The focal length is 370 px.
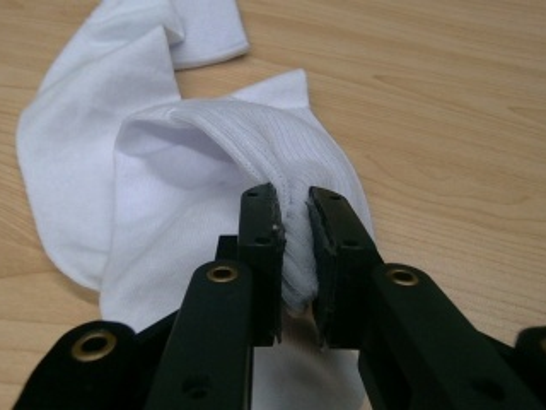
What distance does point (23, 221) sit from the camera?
157 mm

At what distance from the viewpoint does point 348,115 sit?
20.0 centimetres

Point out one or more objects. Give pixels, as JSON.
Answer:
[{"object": "white sock", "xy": [156, 171]}]

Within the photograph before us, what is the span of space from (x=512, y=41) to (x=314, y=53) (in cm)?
13.0

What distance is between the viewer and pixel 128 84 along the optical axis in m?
0.18

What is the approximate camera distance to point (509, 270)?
15.4 cm

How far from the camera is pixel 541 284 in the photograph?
0.498 ft

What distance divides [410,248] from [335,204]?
7.7 centimetres

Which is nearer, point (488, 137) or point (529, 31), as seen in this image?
point (488, 137)

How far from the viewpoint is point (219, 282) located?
0.225 feet

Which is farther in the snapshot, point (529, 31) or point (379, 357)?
point (529, 31)

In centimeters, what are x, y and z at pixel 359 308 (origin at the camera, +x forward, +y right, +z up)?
(7.9, 1.8, -2.2)

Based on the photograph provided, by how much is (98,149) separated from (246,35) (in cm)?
11.3

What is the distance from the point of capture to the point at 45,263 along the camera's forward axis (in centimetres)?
14.7

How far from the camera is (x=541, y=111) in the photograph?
20.8 cm

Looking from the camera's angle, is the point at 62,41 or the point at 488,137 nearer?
the point at 488,137

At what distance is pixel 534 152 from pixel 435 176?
0.06 m

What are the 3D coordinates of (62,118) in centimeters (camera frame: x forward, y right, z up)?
(16.9, -9.9, 4.0)
